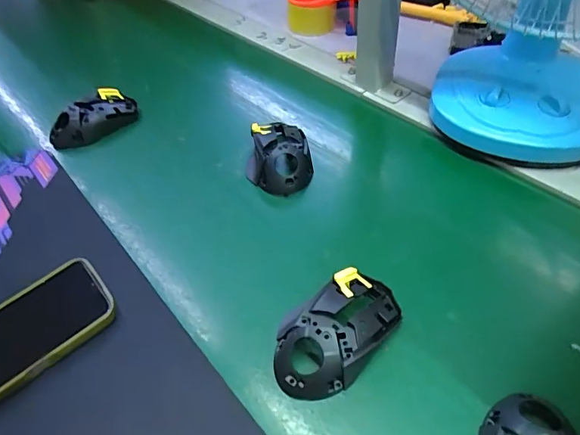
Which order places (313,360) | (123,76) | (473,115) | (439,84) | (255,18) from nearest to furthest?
(313,360) → (473,115) → (439,84) → (255,18) → (123,76)

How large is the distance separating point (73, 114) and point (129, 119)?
0.07 meters

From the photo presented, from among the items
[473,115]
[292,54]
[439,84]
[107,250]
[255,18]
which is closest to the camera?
[107,250]

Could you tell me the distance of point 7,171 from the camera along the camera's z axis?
513mm

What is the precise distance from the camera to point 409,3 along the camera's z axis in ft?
2.10

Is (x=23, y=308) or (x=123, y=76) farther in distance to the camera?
(x=123, y=76)

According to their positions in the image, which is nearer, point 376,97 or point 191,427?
point 191,427

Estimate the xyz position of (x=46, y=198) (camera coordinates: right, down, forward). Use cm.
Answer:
(-27.6, -2.1, 48.8)

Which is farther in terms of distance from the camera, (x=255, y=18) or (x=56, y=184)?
(x=255, y=18)

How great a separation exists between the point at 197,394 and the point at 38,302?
17.1 cm

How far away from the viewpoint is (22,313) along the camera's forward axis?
37.2 cm

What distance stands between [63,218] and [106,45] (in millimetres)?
704

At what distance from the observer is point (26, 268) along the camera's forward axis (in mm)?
418

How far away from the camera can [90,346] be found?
13.83 inches

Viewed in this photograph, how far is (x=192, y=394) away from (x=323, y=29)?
620 millimetres

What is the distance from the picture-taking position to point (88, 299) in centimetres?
38.7

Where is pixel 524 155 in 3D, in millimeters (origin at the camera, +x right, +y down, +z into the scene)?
(246, -65, 449)

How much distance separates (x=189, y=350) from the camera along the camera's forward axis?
1.139 ft

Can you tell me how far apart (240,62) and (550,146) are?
1.537ft

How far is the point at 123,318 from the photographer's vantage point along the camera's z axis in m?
0.37

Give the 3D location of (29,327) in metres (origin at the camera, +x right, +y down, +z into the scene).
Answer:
(-0.224, 0.095, 0.372)

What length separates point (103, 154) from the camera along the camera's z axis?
555 millimetres

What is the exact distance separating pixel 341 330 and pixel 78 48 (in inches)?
44.06
